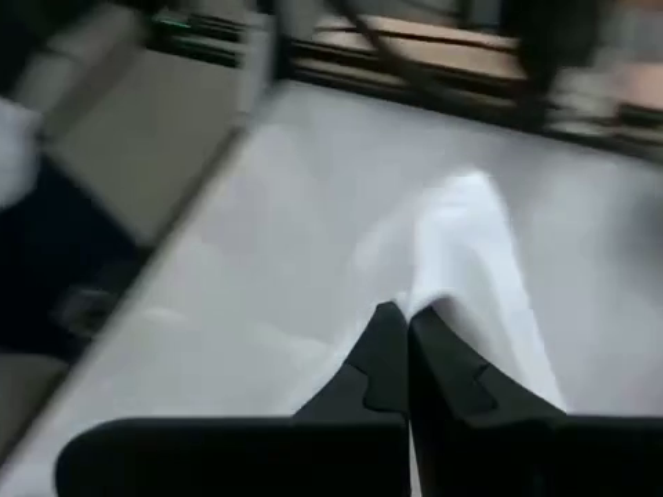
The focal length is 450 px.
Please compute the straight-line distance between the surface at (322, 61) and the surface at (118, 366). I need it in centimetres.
42.1 cm
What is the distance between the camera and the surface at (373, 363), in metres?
0.073 m
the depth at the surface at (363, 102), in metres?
0.556 m
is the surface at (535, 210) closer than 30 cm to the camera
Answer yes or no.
no
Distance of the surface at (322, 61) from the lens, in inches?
22.4 in
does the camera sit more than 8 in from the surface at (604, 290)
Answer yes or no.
yes
